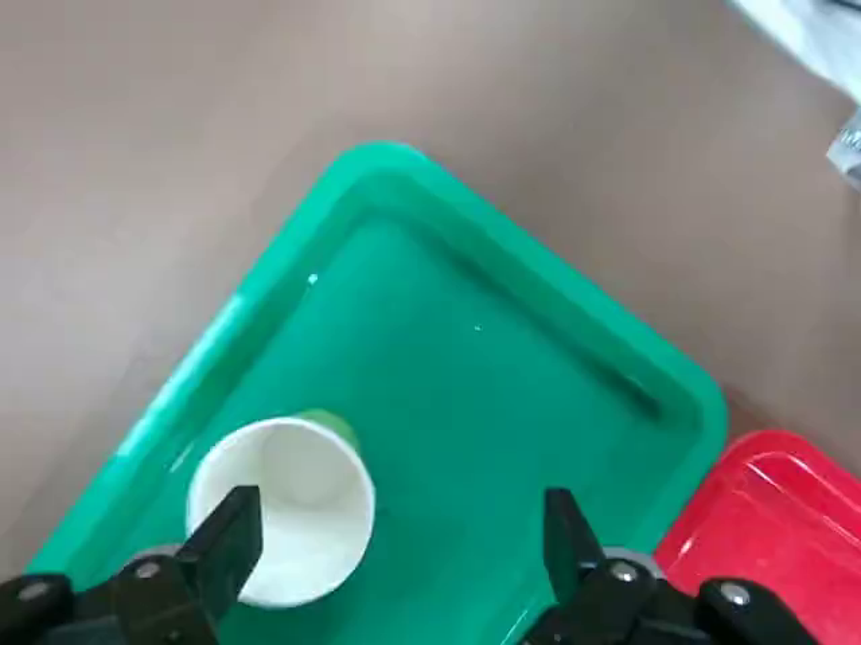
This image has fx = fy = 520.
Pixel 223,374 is 18 millimeters above the table.
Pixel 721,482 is 19 millimeters above the table.
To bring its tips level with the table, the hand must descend 155 millimeters.
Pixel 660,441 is 16 millimeters above the table.
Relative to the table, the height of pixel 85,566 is 21 millimeters.
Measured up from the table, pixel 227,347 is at 27 millimeters.
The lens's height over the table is 311 millimeters.
